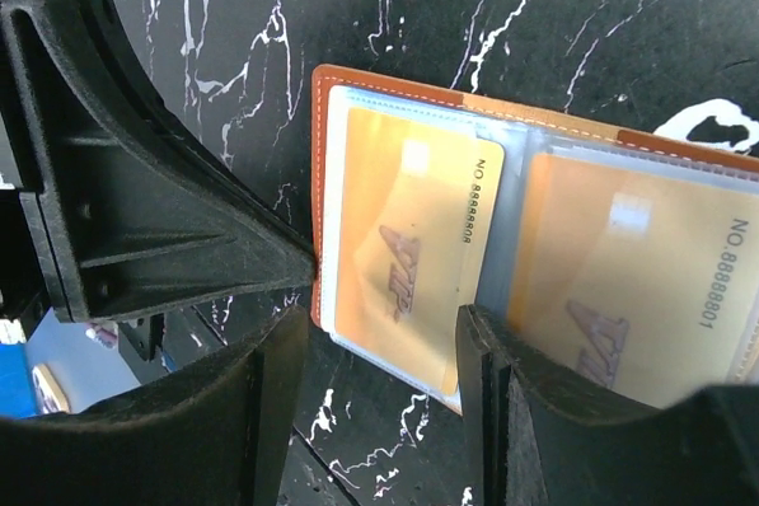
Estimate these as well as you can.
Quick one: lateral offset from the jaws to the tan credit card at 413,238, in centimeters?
Right: 1.0 cm
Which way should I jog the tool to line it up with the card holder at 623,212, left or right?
Right
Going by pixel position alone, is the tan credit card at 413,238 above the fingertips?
Yes
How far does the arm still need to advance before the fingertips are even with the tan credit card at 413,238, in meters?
0.021 m
